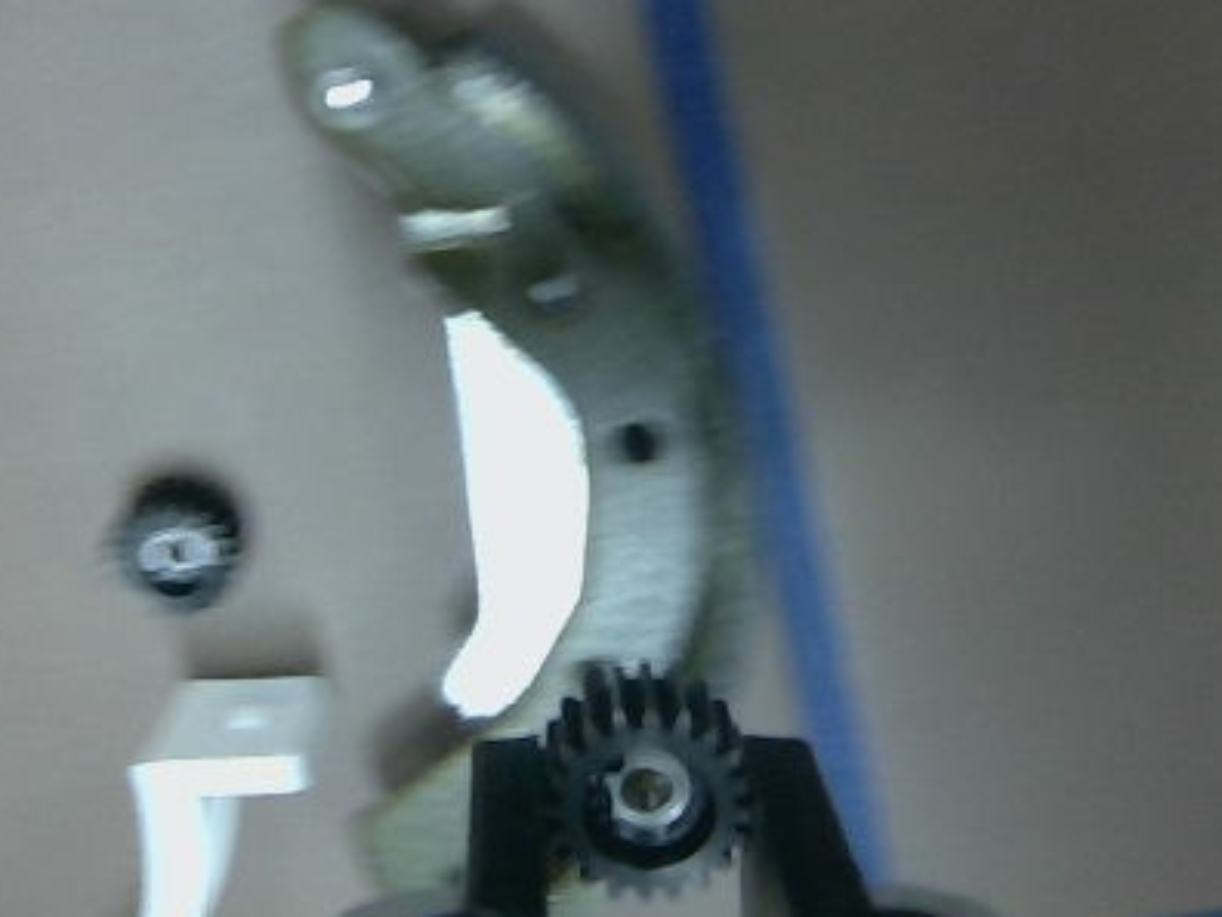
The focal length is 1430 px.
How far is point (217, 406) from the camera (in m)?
0.235
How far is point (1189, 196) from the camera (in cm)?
22.0
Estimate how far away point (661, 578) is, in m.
0.219
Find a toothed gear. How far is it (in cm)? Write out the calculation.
Pixel: (649, 788)
Endpoints: (550, 779), (745, 779)
Size in the image = 745 - 550 = 195 px
True size ~ 2.0 cm
Distance = focal length * true size / size in the image = 1430 * 2.0 / 195 = 14.7 cm
